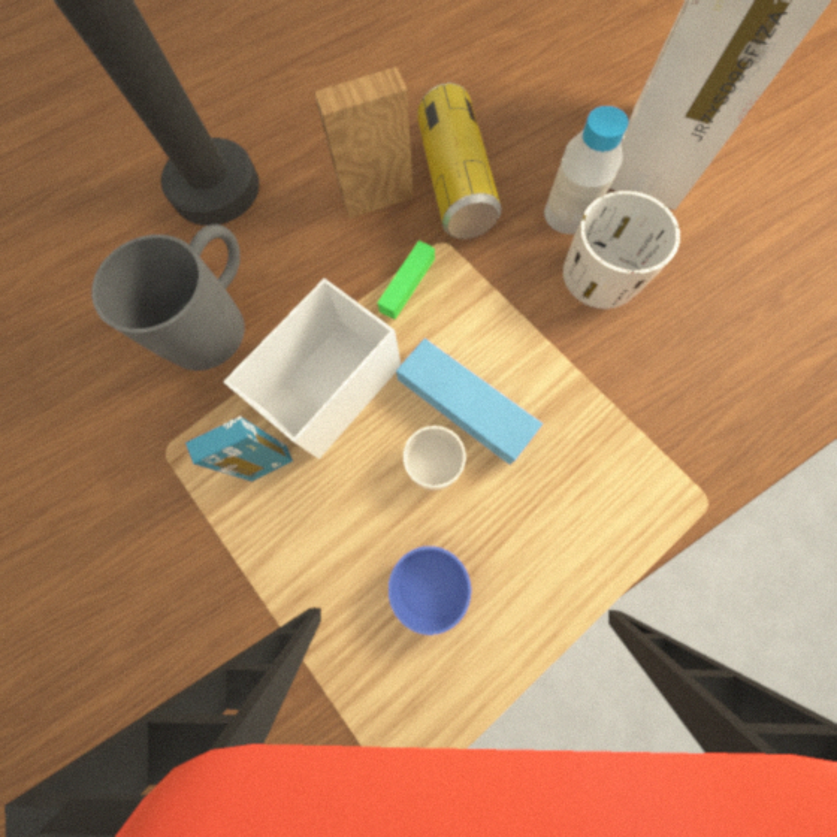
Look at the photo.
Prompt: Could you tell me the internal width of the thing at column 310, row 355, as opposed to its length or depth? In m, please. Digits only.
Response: 0.066

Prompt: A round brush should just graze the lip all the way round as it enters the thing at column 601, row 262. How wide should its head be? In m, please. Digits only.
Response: 0.072

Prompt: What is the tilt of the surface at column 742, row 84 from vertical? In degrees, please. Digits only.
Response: 0

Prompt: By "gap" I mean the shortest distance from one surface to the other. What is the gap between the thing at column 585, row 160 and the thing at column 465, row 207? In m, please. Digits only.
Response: 0.050

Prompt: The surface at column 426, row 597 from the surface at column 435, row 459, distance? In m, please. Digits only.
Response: 0.105

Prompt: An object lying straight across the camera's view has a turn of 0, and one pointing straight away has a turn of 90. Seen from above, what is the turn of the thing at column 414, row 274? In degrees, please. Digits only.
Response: 60

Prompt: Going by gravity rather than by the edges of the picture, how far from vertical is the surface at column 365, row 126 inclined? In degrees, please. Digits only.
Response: 0

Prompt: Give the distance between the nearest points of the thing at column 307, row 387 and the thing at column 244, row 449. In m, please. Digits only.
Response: 0.009

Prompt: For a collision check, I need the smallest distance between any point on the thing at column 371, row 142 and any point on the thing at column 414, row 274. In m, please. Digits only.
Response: 0.061

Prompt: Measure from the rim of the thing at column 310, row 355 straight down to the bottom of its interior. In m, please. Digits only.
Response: 0.065

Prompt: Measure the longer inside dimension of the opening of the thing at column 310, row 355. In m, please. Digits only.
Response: 0.103

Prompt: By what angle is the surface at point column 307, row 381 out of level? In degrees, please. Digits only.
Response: 0

